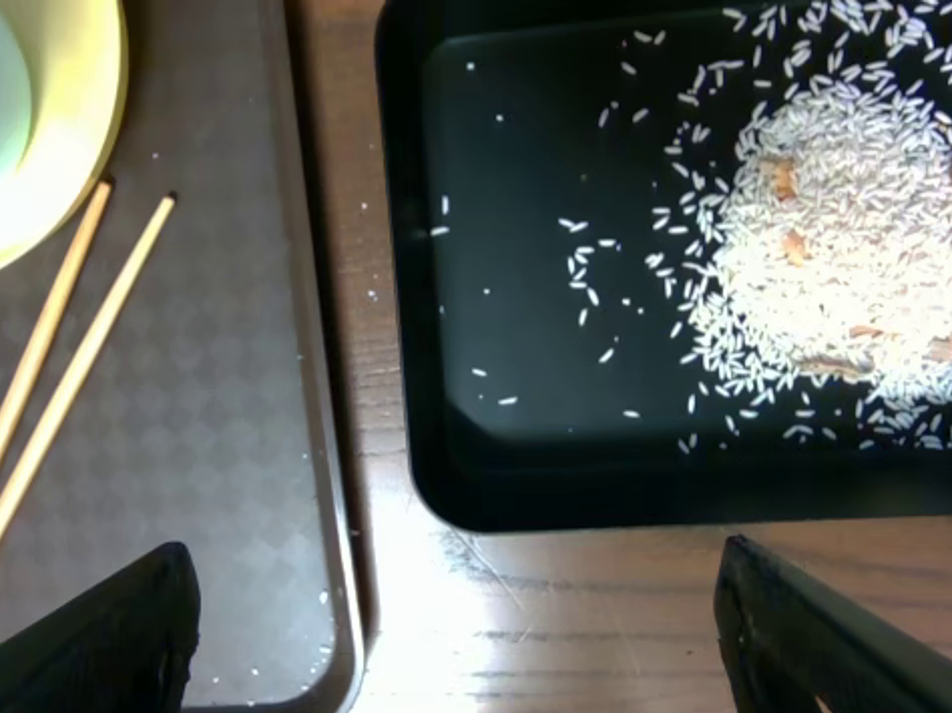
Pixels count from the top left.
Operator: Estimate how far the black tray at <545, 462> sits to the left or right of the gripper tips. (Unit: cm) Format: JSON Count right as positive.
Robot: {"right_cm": 4}
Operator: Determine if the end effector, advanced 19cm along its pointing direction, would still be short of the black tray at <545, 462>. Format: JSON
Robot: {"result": false}
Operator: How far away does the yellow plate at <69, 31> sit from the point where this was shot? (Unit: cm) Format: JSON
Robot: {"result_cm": 25}
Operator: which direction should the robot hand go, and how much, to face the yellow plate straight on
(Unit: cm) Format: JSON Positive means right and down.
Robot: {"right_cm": -14, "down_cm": -8}
